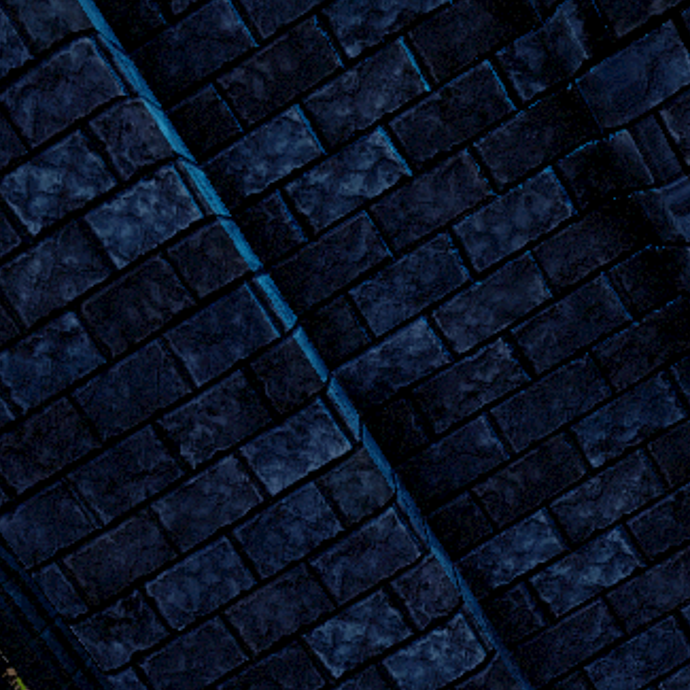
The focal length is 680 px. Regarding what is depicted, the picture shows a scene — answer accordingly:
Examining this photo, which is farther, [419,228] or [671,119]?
[419,228]

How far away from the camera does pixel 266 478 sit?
191 centimetres

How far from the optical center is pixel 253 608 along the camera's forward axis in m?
1.97

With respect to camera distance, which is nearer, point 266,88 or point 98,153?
point 98,153

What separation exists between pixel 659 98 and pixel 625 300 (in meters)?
0.63

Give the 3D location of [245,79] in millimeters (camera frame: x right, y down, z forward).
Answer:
(-293, -795, 2028)

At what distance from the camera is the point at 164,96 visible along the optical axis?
2041 mm

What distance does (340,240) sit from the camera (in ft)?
6.87

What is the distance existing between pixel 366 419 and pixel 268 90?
1.06 meters

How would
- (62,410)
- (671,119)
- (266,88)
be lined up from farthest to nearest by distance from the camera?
(266,88) → (62,410) → (671,119)

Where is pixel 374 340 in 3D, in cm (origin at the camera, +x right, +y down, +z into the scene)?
(10, -2, 214)

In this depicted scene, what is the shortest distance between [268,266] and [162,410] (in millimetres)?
544

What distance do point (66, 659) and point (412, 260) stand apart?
1.75m

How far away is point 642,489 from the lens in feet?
7.21

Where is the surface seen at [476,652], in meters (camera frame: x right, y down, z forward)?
(0.39, 0.89, 1.98)

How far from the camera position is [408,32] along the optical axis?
1998 mm

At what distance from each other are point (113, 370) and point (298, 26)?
1132mm

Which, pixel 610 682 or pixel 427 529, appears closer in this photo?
pixel 427 529

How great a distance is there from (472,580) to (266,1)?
193cm

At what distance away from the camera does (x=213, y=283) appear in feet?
6.02

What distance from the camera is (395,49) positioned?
2005mm

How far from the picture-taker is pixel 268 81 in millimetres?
2028

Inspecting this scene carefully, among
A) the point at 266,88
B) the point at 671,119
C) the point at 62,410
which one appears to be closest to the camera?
the point at 671,119
